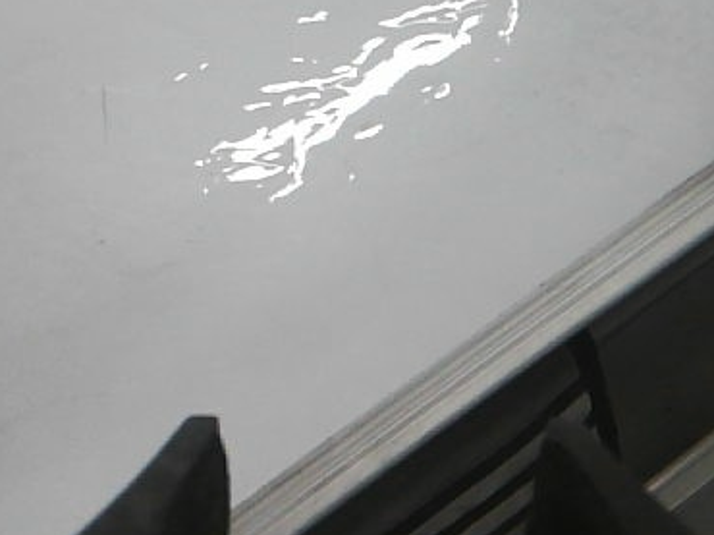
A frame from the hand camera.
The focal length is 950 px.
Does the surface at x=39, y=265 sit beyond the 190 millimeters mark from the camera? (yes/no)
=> yes
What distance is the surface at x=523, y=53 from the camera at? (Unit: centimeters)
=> 31.0 centimeters
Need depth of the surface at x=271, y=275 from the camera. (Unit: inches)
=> 11.9 inches
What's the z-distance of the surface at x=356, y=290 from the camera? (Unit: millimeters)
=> 310 millimeters
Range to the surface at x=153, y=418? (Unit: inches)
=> 11.8 inches
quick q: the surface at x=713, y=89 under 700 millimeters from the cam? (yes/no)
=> yes
